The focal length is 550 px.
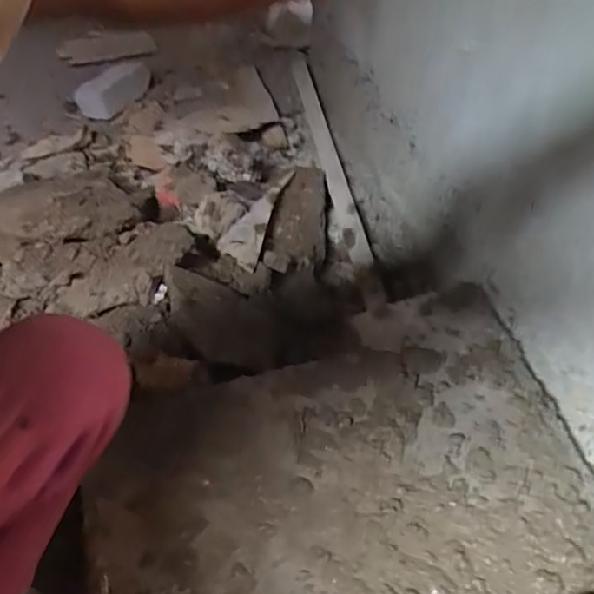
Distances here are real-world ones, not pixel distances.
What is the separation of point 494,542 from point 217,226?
759 millimetres

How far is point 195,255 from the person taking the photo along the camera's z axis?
1107 millimetres

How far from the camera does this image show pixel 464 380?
0.74m

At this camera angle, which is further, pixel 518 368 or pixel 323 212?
pixel 323 212

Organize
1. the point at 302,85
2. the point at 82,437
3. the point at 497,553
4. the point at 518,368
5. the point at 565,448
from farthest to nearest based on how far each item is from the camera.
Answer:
the point at 302,85 > the point at 518,368 > the point at 565,448 > the point at 497,553 > the point at 82,437

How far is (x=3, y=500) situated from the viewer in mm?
407

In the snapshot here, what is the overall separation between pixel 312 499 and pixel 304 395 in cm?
13.7

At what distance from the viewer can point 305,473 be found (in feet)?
2.19

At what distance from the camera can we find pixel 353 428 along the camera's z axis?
702 mm

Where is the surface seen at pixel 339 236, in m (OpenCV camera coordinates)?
(0.092, -0.129, 1.176)

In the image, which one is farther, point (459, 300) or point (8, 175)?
point (8, 175)

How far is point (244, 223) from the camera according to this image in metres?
1.11

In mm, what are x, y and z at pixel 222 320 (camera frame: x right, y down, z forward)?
(-126, 41, 932)

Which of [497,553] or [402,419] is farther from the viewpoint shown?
[402,419]

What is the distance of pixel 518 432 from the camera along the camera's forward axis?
0.69 metres

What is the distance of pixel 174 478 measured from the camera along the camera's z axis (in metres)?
0.67

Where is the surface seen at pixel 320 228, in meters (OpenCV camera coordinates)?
(0.053, -0.151, 1.215)

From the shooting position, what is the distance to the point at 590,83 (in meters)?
0.75

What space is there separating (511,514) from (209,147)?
0.96 meters

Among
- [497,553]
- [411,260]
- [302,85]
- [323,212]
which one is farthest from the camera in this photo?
[302,85]

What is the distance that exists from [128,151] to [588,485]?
1233 mm

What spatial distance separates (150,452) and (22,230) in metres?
0.54

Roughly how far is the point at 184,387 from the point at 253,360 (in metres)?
0.19
